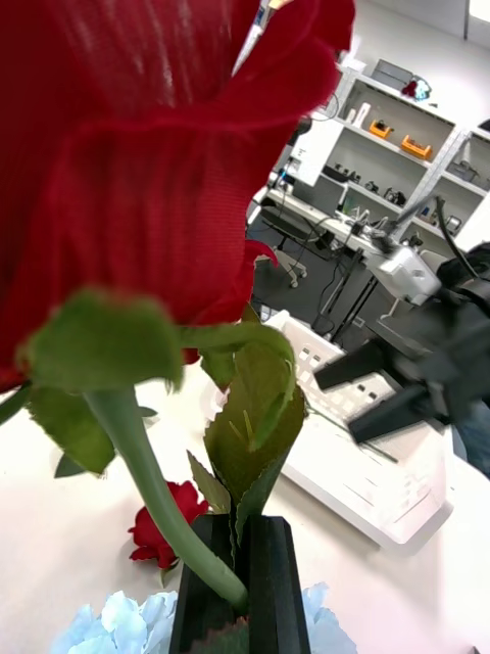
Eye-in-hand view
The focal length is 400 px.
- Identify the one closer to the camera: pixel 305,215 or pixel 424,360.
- Pixel 424,360
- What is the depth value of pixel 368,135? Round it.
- 4.9 m
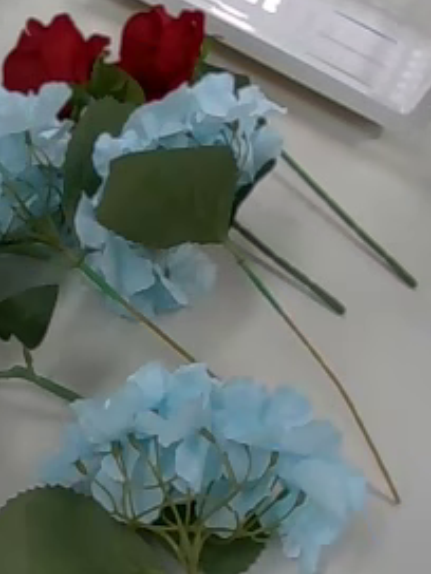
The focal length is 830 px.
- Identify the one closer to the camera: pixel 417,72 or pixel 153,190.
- Pixel 153,190
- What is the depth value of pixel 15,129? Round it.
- 0.5 m
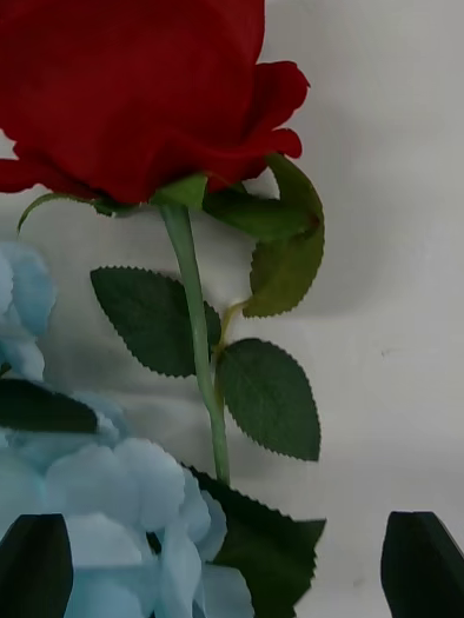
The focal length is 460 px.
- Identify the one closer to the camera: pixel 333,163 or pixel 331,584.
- Pixel 333,163
